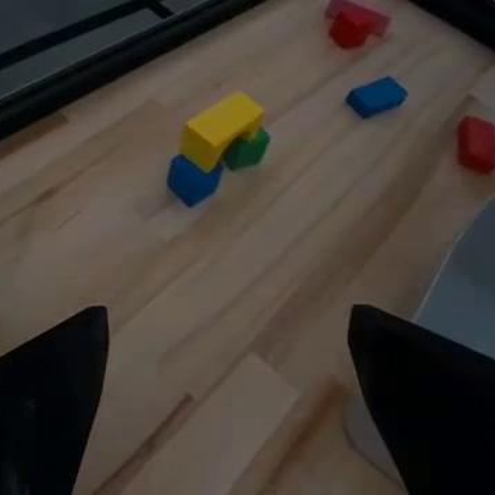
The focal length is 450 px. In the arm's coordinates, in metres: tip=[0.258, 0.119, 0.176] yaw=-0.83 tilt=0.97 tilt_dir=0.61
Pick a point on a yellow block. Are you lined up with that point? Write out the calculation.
Yellow block: at (230, 121)
Where the gripper would land if lowered straight down: (149, 460)
Error right in the image ≈ 0.037 m
Error up in the image ≈ 0.215 m
Image right, in the arm's axes = (cos(yaw), sin(yaw)) = (cos(-0.83), sin(-0.83)) = (0.675, -0.738)
Image up, in the arm's axes = (-sin(yaw), cos(yaw)) = (0.738, 0.675)
Move = error right × image right + error up × image up = 0.037 × (0.675, -0.738) + 0.215 × (0.738, 0.675) = (0.184, 0.118) m
New position = tip + move = (0.258, 0.119) + (0.184, 0.118) = (0.442, 0.237) m
Distance to move = √(0.184² + 0.118²) = 0.219 m
Lined up (within 0.02 m)? 0.219 ≥ 0.02, so no
